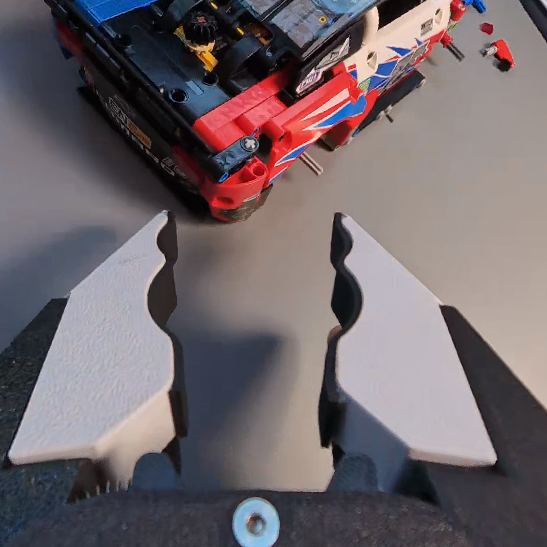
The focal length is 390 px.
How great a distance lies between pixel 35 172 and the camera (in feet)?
0.549

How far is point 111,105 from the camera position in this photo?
0.546ft

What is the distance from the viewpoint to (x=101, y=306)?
8.9 cm

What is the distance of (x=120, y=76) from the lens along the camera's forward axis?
146 mm

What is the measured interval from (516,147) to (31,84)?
290 millimetres

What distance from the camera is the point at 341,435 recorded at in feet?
0.258

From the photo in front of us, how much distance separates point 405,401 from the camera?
72 mm

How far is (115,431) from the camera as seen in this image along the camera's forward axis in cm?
6.4

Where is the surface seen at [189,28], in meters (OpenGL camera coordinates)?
(-0.034, 0.098, -0.149)

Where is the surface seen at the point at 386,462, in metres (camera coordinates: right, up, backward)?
(0.019, -0.032, -0.069)

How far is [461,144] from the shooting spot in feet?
0.813

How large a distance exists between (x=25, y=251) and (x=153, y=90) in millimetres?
84

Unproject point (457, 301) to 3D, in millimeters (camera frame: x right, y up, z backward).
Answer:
(94, -14, -207)

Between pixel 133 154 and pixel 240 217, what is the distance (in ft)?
0.202

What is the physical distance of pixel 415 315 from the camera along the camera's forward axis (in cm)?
9.0
